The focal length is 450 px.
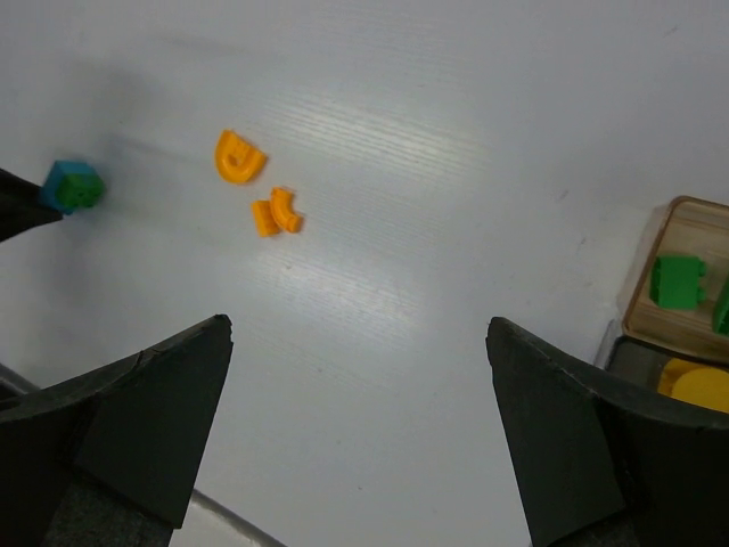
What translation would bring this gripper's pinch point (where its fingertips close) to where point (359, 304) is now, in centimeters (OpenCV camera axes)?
(-0.7, 1.0, 23.3)

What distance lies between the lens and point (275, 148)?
39.5 centimetres

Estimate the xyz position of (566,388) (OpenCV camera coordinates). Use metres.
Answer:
(0.038, 0.023, 0.088)

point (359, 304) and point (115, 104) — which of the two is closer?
point (359, 304)

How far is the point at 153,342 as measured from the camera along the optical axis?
483 millimetres

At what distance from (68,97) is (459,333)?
1.607ft

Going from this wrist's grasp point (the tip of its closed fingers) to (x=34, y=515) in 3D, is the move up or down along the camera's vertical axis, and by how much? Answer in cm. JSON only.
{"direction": "down", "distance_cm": 1.9}

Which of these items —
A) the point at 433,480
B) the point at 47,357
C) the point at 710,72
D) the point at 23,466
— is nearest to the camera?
the point at 23,466

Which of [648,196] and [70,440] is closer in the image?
[70,440]

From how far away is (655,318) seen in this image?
29.7 centimetres

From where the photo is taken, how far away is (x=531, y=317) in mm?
330

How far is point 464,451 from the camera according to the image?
362 millimetres

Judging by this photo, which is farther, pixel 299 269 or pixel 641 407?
pixel 299 269

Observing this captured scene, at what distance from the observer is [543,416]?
0.10 meters

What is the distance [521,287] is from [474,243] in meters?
0.05

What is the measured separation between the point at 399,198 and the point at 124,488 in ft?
0.97

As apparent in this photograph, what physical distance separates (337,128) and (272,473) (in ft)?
1.10

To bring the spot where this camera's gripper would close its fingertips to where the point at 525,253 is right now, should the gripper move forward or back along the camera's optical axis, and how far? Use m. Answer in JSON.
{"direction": "forward", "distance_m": 0.177}

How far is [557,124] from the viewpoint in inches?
12.10

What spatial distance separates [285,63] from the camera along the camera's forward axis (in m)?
0.38

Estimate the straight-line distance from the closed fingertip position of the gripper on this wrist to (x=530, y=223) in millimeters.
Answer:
216

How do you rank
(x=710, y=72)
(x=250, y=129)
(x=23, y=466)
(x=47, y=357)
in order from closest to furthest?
(x=23, y=466) < (x=710, y=72) < (x=250, y=129) < (x=47, y=357)

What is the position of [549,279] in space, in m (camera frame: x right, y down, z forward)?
(0.127, 0.006, 0.322)

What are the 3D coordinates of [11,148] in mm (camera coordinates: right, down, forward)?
(-438, -149, 536)

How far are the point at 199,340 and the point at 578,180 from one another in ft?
0.90

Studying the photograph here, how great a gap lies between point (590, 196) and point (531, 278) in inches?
2.72

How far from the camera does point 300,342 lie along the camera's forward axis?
1.344ft
